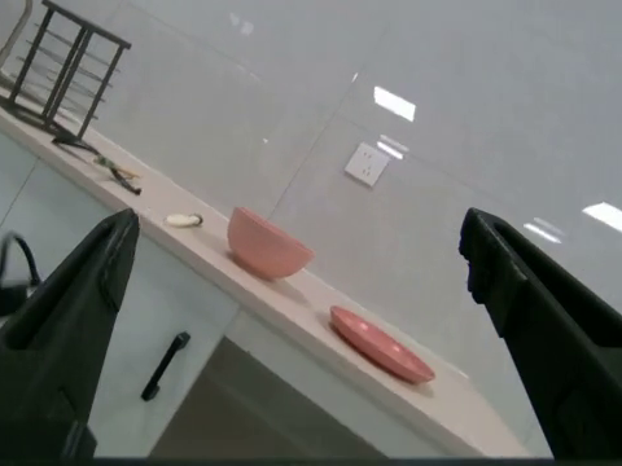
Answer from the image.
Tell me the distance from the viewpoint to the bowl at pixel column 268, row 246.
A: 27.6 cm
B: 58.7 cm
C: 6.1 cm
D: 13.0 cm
B: 58.7 cm

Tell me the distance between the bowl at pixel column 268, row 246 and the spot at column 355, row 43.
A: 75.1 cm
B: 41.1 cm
A: 75.1 cm

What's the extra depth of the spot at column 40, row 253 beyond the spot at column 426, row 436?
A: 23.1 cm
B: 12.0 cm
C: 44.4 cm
B: 12.0 cm

